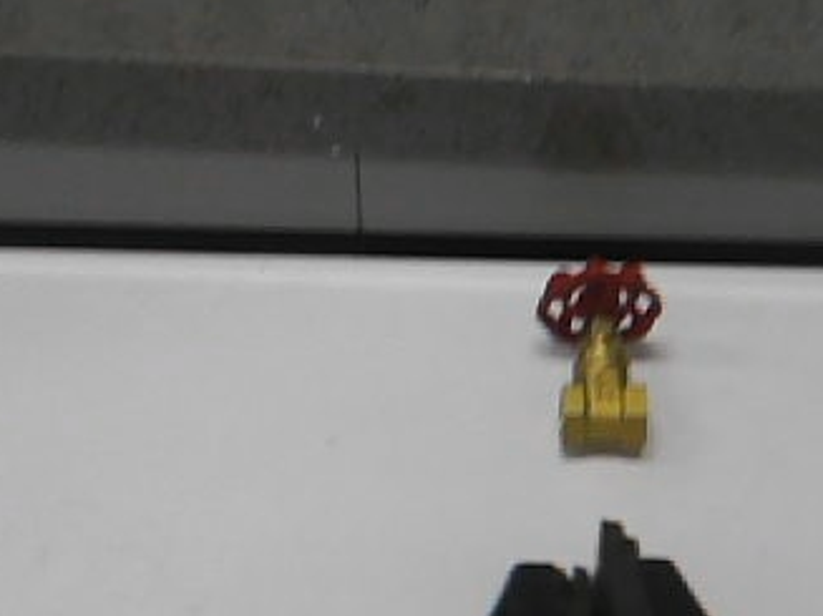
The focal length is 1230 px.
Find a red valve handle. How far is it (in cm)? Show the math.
Pixel: (595, 290)
Edge pixels: (539, 300), (657, 296)
Size in pixels = √((657 − 539)² + (300 − 296)²) = 118 px
Physical size ≈ 5.0 cm
Depth = focal length × physical size ÷ size in pixels = 1230 × 5.0 ÷ 118 = 52.1 cm
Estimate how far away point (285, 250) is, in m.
0.575
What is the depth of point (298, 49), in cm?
51.2
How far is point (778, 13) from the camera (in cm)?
56.0
